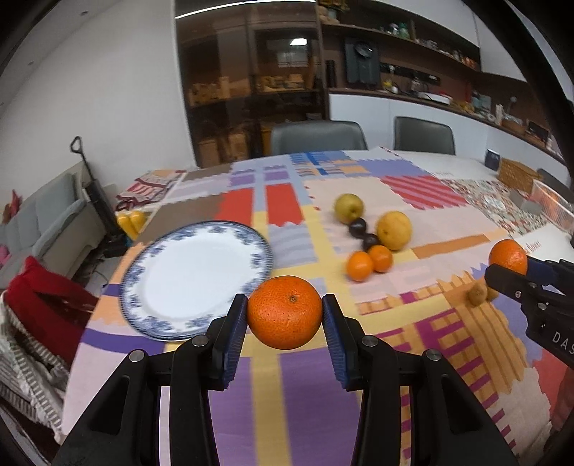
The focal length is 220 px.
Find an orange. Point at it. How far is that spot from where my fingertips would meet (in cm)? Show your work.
Where the fingertips would meet: at (284, 301), depth ~ 13.1 cm
Orange: at (284, 311), depth ~ 9.6 cm
Forward = object depth - fingertip depth = 9.6 - 13.1 = -3.5 cm
Right of the fingertips ~ 0.0 cm
Down from the fingertips ~ -0.4 cm
Straight-line distance = sqrt(forward**2 + right**2 + down**2) = sqrt((-3.5)**2 + 0.0**2 + (-0.4)**2) = 3.5 cm
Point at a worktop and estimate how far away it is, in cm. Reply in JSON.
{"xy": [251, 405], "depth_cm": 14.2}
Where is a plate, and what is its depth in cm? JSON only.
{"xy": [196, 278], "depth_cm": 25.9}
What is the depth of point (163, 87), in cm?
110.3
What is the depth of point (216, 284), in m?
0.250
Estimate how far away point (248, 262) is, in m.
0.271
